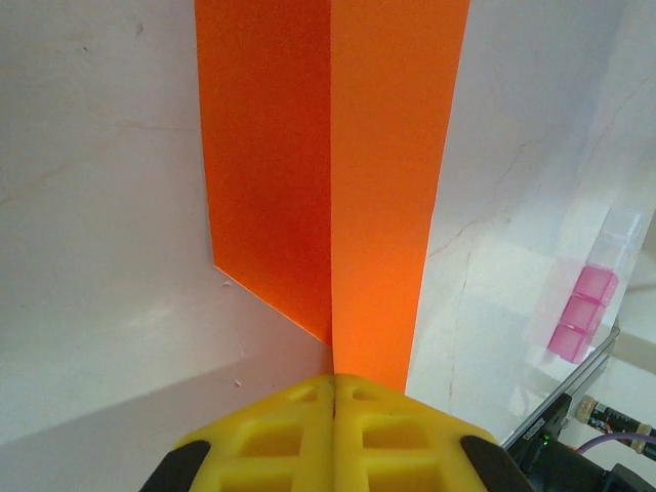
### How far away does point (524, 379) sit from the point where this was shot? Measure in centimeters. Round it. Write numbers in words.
Thirty-five centimetres

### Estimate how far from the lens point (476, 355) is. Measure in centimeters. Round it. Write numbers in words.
Twenty-six centimetres

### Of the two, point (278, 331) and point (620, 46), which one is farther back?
Point (620, 46)

